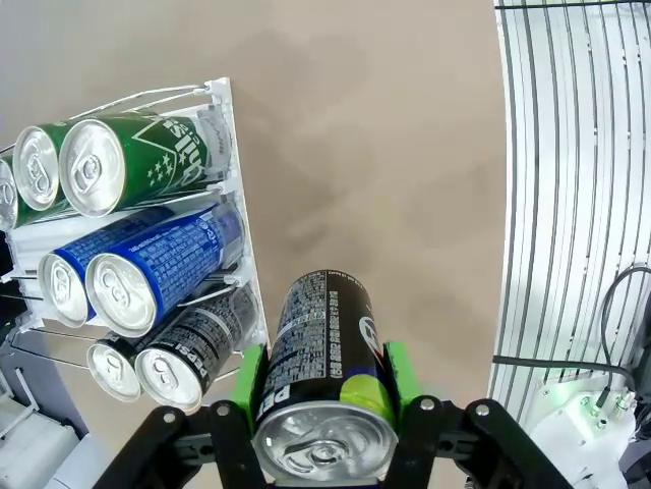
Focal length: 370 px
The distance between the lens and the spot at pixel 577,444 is 391 mm.
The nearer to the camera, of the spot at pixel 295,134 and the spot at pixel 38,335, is the spot at pixel 295,134.
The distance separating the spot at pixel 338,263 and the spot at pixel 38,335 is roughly 475 mm.
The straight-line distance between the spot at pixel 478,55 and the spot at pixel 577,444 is 528 mm.
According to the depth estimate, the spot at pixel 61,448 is 1716 mm from the camera.
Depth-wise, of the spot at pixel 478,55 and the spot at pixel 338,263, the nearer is the spot at pixel 478,55.
